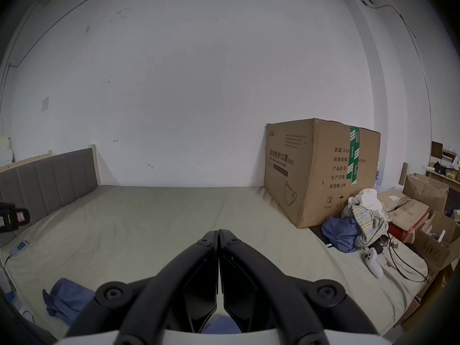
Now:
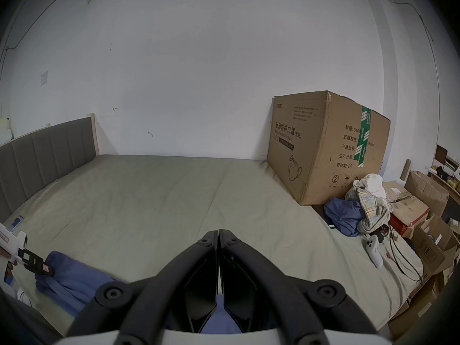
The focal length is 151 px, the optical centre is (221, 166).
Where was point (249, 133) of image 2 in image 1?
[245, 161]
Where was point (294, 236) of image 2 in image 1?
[292, 259]
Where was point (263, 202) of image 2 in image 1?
[261, 228]
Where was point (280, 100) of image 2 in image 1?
[272, 128]
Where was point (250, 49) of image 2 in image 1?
[240, 79]
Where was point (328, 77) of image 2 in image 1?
[317, 98]
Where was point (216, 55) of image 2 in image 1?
[209, 88]
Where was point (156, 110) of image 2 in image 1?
[155, 143]
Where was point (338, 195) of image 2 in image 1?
[334, 214]
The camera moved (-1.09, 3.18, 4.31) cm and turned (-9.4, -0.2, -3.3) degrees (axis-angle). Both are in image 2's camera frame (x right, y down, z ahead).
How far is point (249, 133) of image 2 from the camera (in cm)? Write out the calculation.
Same point in image 1: (245, 161)
Lens distortion: small
Without the rotation = (245, 161) rotated by (9.4, 0.2, 3.3) degrees = (247, 137)
Disparity in y = 137 - 133 = 4 px, too small to triangulate
Estimated depth: about 109.8 cm
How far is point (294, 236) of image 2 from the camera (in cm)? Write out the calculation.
Same point in image 1: (292, 259)
Lens distortion: too large to triangulate
Estimated depth: about 43.3 cm
